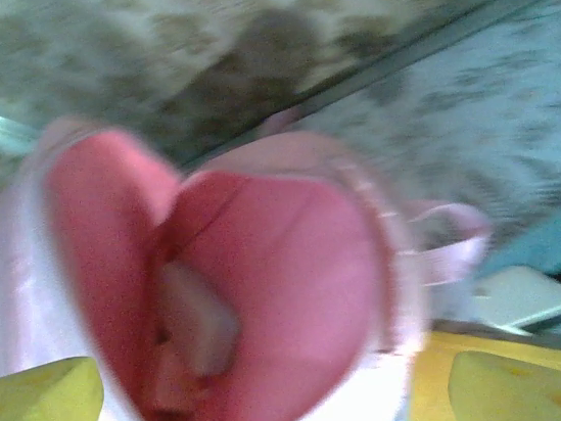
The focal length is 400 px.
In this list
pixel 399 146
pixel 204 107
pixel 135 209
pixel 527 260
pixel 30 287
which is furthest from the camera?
pixel 204 107

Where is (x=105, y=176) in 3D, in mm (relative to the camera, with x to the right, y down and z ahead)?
(-119, -23, 268)

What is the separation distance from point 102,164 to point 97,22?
0.799 feet

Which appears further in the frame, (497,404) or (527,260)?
(527,260)

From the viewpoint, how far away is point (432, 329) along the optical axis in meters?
0.31

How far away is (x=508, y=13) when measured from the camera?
1.122ft

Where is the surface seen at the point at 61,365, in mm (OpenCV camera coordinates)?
(-47, 33, 83)

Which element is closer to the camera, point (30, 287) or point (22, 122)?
point (30, 287)

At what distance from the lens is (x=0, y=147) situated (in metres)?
0.61

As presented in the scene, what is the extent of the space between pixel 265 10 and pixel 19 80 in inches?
14.01

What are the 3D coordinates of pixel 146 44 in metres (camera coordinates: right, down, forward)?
(-0.152, -0.188, 0.450)

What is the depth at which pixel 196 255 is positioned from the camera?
1.078 feet

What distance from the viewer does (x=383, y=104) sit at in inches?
16.18

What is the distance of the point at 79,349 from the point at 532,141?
1.083 ft

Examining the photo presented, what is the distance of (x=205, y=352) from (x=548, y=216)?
25.9 centimetres

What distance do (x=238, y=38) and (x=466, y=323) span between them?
35.6 cm

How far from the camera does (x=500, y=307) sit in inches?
9.77

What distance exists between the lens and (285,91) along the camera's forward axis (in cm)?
52.1

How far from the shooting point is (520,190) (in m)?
0.30

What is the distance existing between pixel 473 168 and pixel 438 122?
5.8cm

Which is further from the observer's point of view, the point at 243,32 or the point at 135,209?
the point at 243,32

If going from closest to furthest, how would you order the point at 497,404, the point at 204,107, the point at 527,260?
the point at 497,404
the point at 527,260
the point at 204,107

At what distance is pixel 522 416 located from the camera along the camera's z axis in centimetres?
6.8
